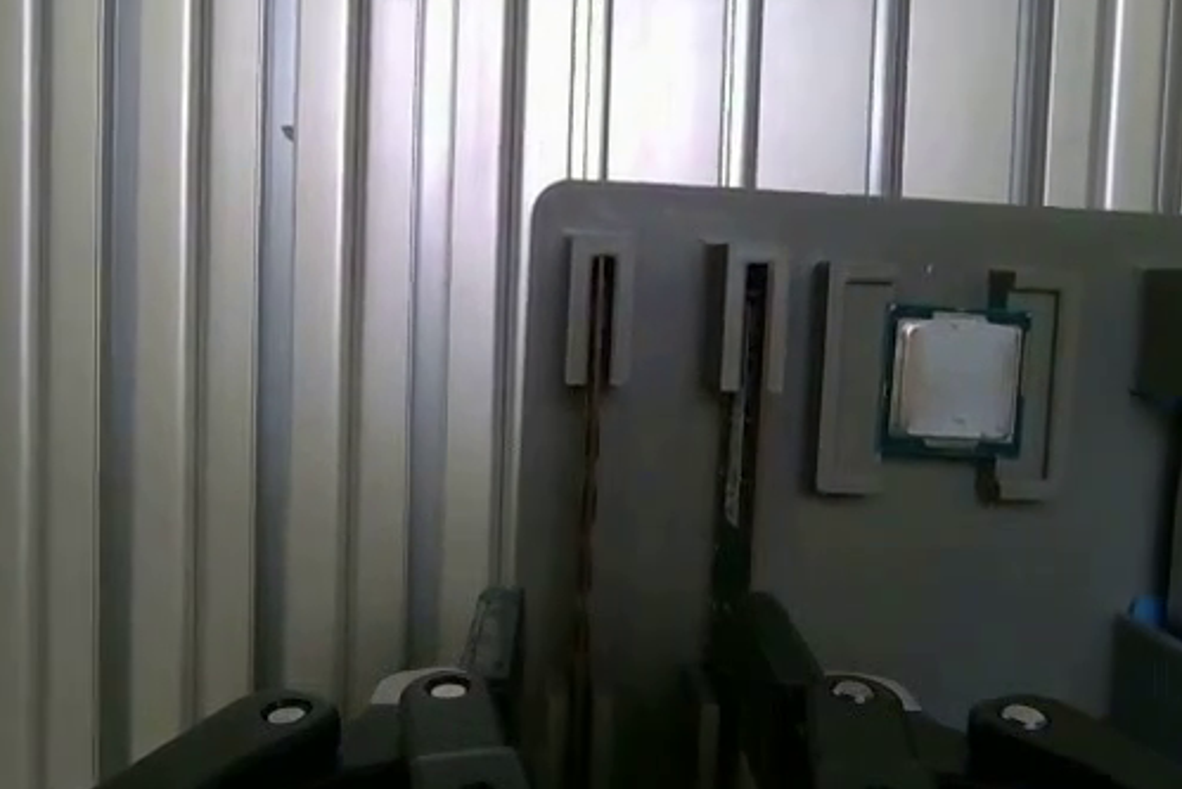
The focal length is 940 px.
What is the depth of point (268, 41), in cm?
23.7
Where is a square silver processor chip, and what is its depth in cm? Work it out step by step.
Position in the image: (953, 356)
Endpoints: (951, 441), (960, 313)
Apparent span = sqrt((960 - 951)**2 + (441 - 313)**2) = 128 px
Real span ~ 3.1 cm
Depth = focal length * real span / apparent span = 940 * 3.1 / 128 = 22.8 cm
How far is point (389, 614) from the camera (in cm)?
24.4
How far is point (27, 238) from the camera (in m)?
0.236
